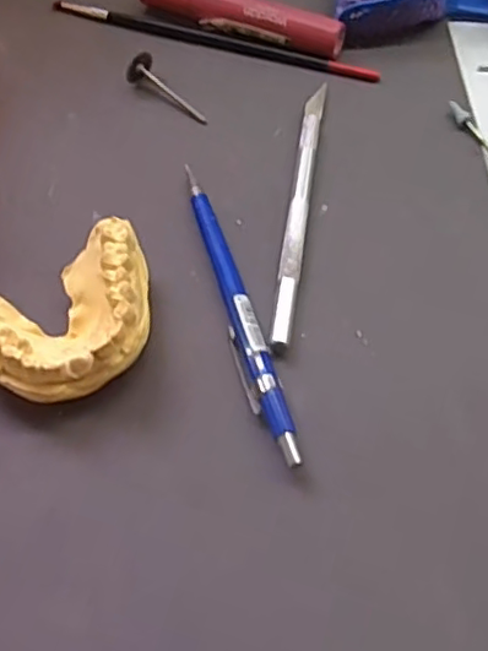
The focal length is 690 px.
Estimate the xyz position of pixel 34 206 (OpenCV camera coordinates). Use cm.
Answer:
(-8.6, -4.9, 29.3)

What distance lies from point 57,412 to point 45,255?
6.8cm

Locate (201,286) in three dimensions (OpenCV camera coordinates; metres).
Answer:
(-0.016, -0.015, 0.271)

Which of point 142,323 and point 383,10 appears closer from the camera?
point 142,323

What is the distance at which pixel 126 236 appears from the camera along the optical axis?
25.5cm

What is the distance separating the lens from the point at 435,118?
1.019 ft

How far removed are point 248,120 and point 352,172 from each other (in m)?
0.054

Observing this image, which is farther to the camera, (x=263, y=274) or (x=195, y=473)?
(x=263, y=274)

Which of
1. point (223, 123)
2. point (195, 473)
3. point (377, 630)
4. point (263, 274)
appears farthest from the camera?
point (223, 123)

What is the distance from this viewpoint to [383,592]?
214mm

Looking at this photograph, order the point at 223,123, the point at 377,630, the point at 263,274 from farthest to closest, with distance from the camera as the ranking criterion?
1. the point at 223,123
2. the point at 263,274
3. the point at 377,630

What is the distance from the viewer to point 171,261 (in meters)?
0.279

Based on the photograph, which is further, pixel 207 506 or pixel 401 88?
pixel 401 88

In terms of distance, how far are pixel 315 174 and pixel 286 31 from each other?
0.082 meters

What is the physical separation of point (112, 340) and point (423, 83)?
19.4cm

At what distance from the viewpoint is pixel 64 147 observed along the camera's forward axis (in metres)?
0.313

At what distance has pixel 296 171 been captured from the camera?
29.2cm

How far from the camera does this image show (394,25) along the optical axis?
32.9cm

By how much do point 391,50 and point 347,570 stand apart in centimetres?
24.7

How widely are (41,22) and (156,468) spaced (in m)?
0.251

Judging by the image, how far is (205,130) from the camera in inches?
12.35

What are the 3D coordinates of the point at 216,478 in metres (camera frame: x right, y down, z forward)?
(-0.009, 0.051, 0.231)

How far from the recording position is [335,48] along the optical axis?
33.0 centimetres
